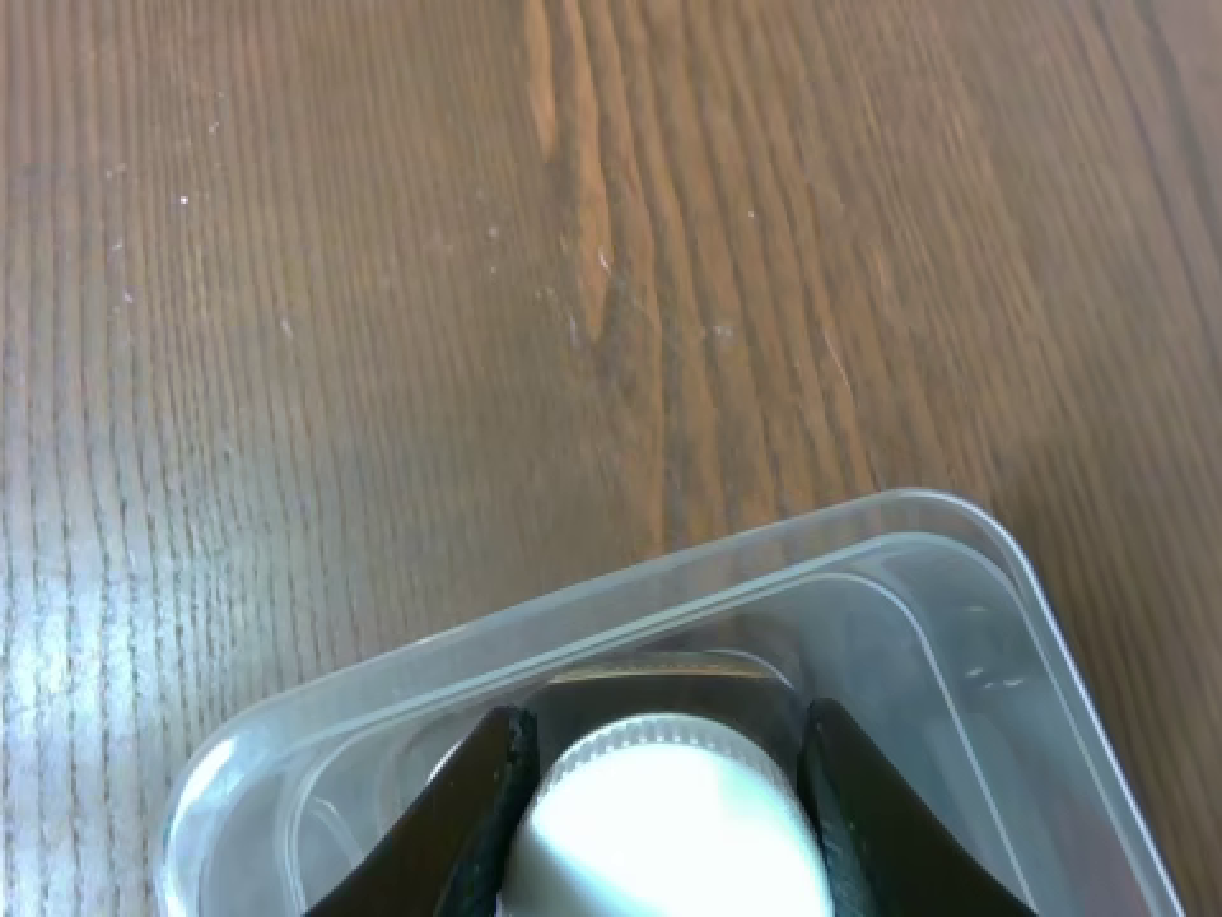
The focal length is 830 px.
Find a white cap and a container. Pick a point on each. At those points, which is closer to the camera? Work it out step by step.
White cap: at (663, 831), depth ≈ 7.4 cm
Container: at (877, 597), depth ≈ 23.0 cm
Comparison: 7.4 < 23.0
Closer to the camera: white cap
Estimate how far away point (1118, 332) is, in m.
0.258
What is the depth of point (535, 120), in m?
0.248
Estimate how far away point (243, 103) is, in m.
0.237
